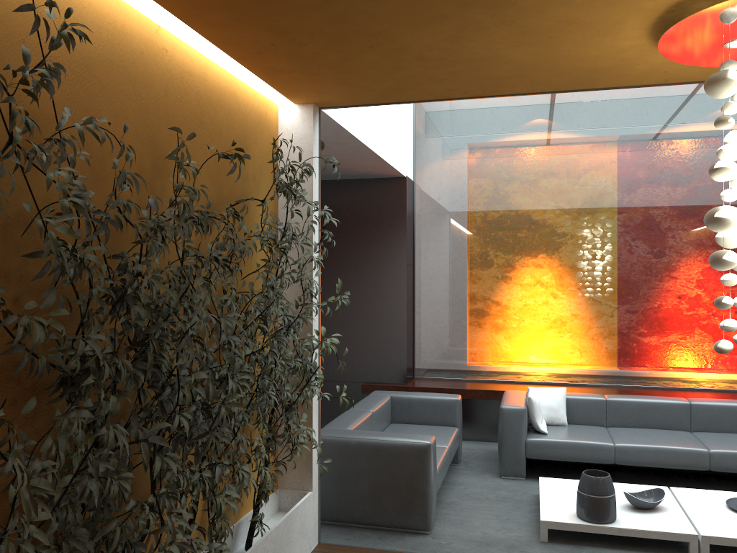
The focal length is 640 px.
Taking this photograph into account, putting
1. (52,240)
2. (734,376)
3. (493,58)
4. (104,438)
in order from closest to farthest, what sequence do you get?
(52,240) < (104,438) < (493,58) < (734,376)

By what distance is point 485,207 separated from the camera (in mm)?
7611

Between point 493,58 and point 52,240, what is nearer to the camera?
point 52,240

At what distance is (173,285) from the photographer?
250 cm

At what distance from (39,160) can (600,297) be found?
6516 mm

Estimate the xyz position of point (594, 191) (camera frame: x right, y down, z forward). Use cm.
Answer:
(258, -98, 730)

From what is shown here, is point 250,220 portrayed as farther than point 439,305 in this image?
No

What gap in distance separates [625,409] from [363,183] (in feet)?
12.2

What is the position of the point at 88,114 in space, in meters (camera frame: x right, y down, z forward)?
(-1.09, -0.63, 2.49)

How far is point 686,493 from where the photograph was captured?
4.98 meters

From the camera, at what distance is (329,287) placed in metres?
7.59

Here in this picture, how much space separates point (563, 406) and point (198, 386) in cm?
479

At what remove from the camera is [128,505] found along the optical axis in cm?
202

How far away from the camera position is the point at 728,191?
2.94 metres

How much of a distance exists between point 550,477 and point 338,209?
3745mm

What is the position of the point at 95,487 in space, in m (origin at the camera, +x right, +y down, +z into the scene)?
(-0.80, 0.62, 1.87)

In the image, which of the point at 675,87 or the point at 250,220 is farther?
the point at 675,87

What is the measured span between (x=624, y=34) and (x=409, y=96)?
1.42 meters

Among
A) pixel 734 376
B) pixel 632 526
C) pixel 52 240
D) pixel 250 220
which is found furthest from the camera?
pixel 734 376

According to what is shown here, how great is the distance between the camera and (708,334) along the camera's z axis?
7.00m

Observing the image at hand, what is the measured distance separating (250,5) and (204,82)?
2.38ft

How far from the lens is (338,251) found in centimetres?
757

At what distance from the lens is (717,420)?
5983 millimetres
